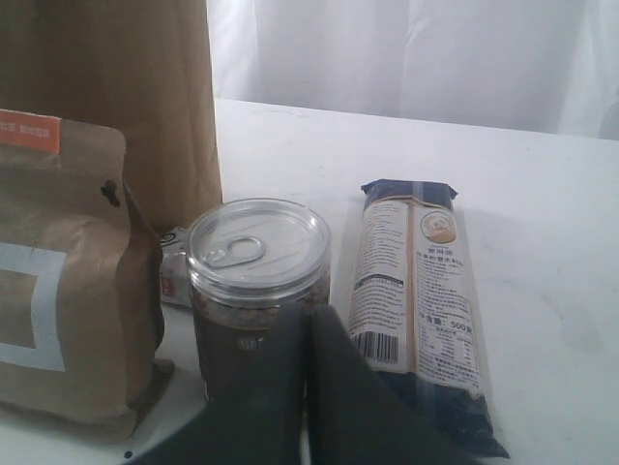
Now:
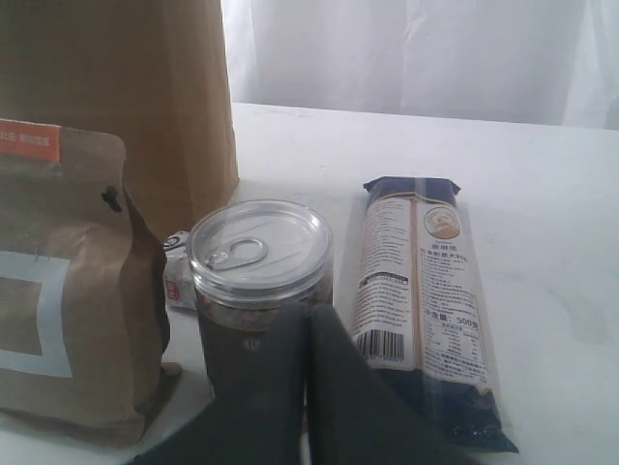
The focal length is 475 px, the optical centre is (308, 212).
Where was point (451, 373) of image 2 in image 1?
[444, 377]
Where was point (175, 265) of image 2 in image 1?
[171, 262]
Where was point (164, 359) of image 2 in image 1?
[158, 356]
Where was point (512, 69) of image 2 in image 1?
[511, 76]
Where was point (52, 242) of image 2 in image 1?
[49, 235]
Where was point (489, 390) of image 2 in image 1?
[482, 395]
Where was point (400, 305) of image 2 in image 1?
[395, 308]
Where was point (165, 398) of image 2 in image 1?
[157, 395]
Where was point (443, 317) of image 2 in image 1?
[437, 321]
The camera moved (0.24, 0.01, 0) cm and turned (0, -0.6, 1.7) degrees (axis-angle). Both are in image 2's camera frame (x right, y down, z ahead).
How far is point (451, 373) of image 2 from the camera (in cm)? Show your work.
Match in image 1: (444, 377)
Lens distortion: small
Corrected for the turn = (444, 377) rotated by (0, 0.6, -1.7) degrees = (454, 373)
Disparity in x = 454 - 451 = 3 px, too small to triangulate
Estimated depth ≈ 29.4 cm
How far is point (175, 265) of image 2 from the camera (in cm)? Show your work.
Match in image 1: (171, 262)
Lens distortion: small
Corrected for the turn = (171, 262) rotated by (0, 0.6, -1.7) degrees = (178, 266)
Disparity in x = 178 - 175 = 3 px, too small to triangulate
Estimated depth ≈ 36.0 cm
